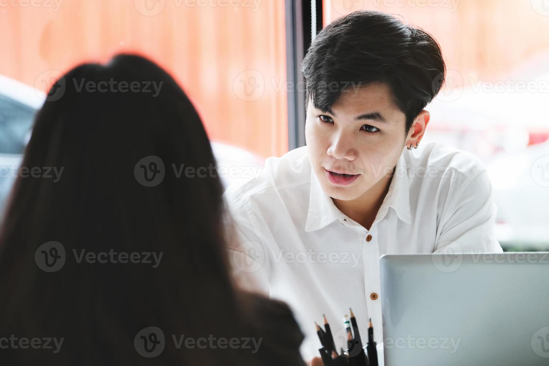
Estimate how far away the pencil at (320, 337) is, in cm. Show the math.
Edges: (316, 322), (326, 348)
True span across the view ~ 3.4 cm
Span in pixels = sqrt((326 - 316)**2 + (348 - 322)**2) = 28 px
Focal length ~ 1370 px
Depth = focal length * true span / span in pixels = 1370 * 3.4 / 28 = 166.4 cm
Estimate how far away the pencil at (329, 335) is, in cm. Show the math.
Edges: (323, 315), (333, 351)
True span across the view ~ 4.6 cm
Span in pixels = sqrt((333 - 323)**2 + (351 - 315)**2) = 37 px
Depth = focal length * true span / span in pixels = 1370 * 4.6 / 37 = 170.3 cm
